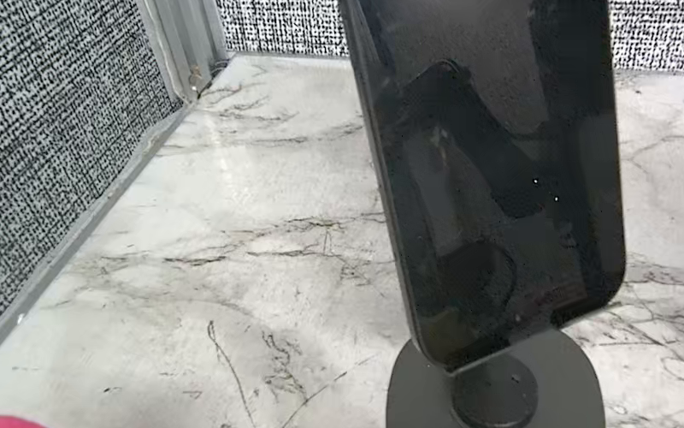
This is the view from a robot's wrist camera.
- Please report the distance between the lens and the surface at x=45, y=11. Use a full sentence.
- Seen from the camera, the surface at x=45, y=11 lies at a depth of 39.4 cm.
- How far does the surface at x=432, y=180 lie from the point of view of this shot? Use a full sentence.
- The range from the camera to the surface at x=432, y=180 is 14.8 cm.
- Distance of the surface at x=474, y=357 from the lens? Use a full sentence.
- The camera is separated from the surface at x=474, y=357 by 16.0 cm.
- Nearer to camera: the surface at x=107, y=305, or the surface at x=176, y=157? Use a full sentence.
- Of the surface at x=107, y=305 and the surface at x=176, y=157, nearest the camera position is the surface at x=107, y=305.
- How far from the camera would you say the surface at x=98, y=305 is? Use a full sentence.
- The camera is separated from the surface at x=98, y=305 by 28.1 cm.
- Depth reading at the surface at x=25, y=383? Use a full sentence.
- In camera coordinates, the surface at x=25, y=383 has a depth of 25.2 cm.
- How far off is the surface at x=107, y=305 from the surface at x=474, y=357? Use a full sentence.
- The actual distance between the surface at x=474, y=357 and the surface at x=107, y=305 is close to 18.9 cm.
